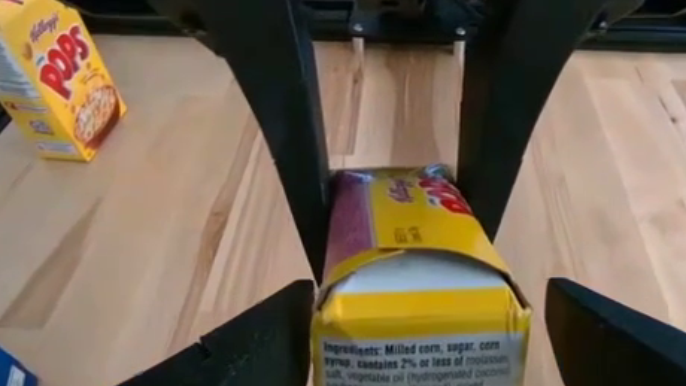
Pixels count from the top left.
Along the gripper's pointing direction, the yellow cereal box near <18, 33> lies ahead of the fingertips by 25 centimeters.
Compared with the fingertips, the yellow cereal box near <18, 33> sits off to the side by 26 centimeters left.
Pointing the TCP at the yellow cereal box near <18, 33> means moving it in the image up.
